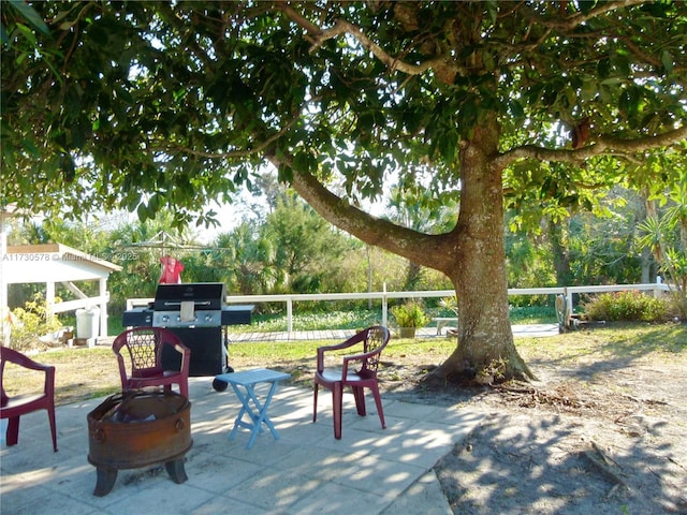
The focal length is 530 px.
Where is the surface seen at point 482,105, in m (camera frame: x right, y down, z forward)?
(1.05, -1.15, 4.04)

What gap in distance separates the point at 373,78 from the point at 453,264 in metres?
2.55

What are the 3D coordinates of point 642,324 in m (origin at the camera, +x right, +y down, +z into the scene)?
(6.19, 1.39, 11.02)

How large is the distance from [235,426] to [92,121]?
9.84 feet

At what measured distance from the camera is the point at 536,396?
17.6 ft

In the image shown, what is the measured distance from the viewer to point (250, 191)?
625cm

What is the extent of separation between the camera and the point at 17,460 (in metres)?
3.95

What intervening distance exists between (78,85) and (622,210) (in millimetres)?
20789

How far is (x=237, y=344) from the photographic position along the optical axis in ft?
35.7

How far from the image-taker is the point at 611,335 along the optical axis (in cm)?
991

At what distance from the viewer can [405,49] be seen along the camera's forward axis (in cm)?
471

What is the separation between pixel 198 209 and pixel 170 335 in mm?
3330

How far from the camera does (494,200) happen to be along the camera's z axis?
19.9ft

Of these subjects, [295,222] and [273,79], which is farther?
[295,222]

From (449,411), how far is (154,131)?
3.88 metres

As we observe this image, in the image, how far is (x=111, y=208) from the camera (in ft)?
25.2

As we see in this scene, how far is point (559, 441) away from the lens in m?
4.12

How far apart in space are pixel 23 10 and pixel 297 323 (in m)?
16.5

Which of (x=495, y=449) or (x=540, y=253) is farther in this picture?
(x=540, y=253)

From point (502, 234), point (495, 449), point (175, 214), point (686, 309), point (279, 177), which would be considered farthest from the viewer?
point (686, 309)

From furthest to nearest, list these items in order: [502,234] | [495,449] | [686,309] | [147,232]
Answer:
1. [147,232]
2. [686,309]
3. [502,234]
4. [495,449]

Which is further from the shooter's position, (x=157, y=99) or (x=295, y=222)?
(x=295, y=222)

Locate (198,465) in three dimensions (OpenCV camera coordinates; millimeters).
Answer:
(-1032, 1473, 3773)
